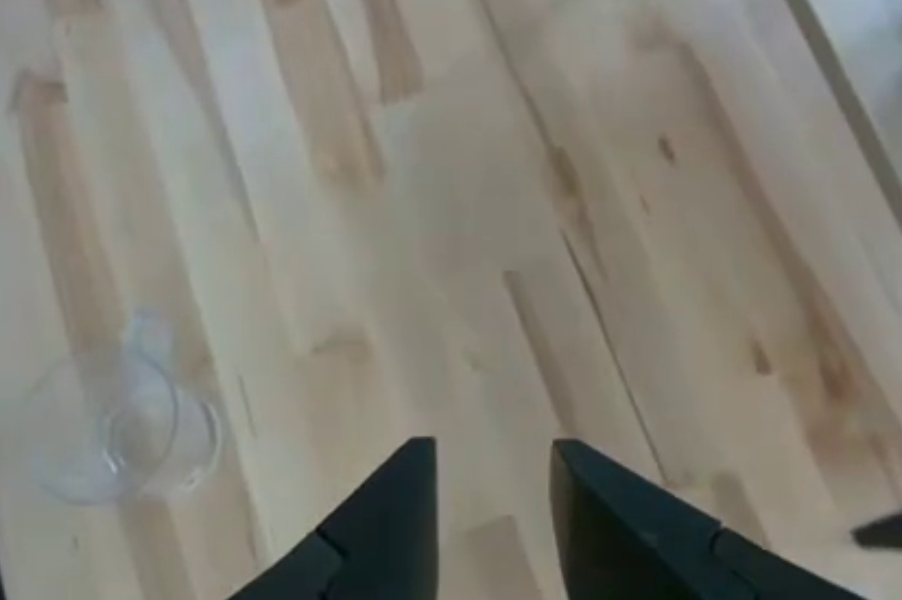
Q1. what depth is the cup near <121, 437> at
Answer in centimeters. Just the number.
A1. 40.5

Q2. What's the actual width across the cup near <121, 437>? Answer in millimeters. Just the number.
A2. 98

